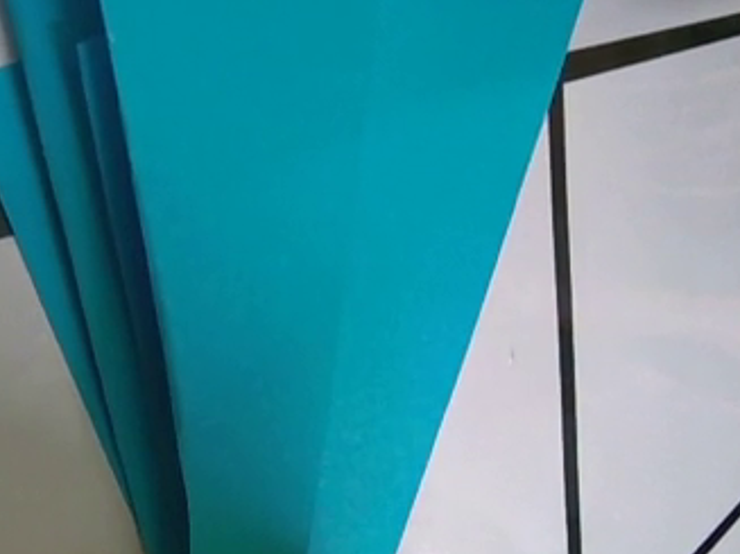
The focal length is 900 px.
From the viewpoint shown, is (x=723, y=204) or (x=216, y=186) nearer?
(x=216, y=186)

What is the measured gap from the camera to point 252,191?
83mm

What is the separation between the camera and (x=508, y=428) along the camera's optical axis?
12.1 centimetres

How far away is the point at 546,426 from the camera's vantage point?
129mm

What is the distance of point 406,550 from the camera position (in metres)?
0.108

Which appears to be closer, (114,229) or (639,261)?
(114,229)

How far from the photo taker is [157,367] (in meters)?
0.078

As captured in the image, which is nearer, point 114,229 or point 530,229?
point 114,229

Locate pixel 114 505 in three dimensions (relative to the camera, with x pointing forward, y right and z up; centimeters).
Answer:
(7.6, -2.2, -2.0)

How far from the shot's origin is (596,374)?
13.8 cm

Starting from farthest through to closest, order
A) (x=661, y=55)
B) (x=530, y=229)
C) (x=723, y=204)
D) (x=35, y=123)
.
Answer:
(x=723, y=204) → (x=661, y=55) → (x=530, y=229) → (x=35, y=123)

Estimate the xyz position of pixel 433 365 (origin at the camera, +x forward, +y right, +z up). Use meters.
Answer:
(0.107, 0.007, -0.011)

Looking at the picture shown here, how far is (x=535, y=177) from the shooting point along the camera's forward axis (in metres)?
0.118

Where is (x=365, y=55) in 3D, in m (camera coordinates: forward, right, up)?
(0.092, -0.001, 0.023)

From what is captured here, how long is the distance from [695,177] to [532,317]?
0.169 ft

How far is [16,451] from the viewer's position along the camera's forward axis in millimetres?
69

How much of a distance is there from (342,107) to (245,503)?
0.041 meters

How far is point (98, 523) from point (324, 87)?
1.81 inches

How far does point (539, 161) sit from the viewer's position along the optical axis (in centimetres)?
11.8

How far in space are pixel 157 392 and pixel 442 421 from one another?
0.043 metres

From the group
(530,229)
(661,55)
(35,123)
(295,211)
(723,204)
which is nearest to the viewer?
(35,123)
